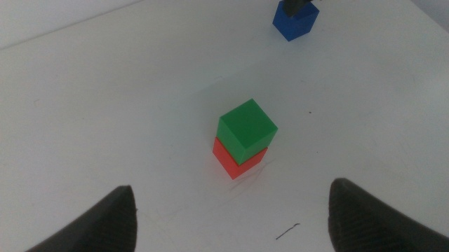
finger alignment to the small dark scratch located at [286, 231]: 3.0 inches right / 7.7 inches down
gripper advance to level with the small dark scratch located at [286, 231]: 9.0 inches
